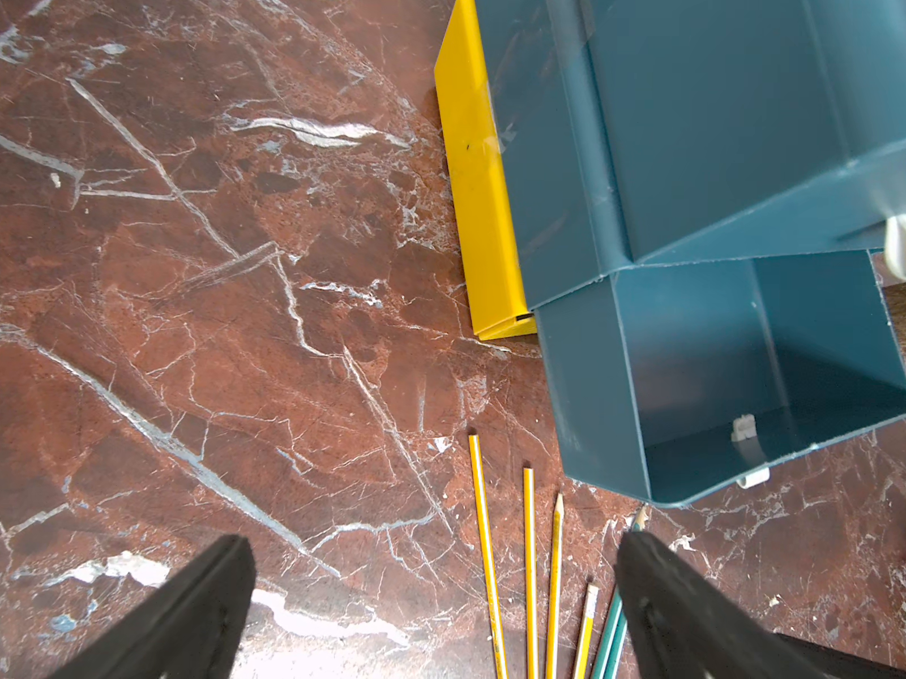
The side-to-side move that centers the gripper on the yellow drawer near x=480, y=205 is 30mm right.
The distance separating the yellow pencils near x=483, y=529 from the fingertips is 187mm.
The remaining forward travel before the fingers are even with the yellow drawer near x=480, y=205 is 191mm.
